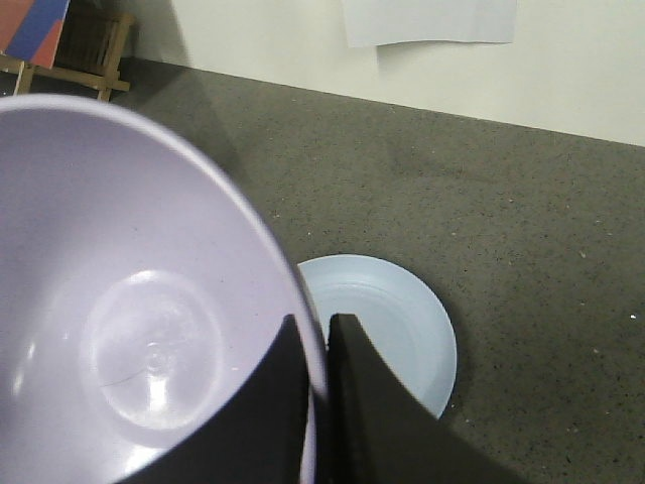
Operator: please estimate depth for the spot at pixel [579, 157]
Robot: The depth is 23.3 in.
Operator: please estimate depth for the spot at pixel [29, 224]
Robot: The depth is 5.7 in.
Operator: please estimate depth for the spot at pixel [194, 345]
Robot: The depth is 6.1 in.
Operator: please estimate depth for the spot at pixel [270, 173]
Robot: The depth is 27.2 in.
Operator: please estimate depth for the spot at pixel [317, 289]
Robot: The depth is 20.3 in.
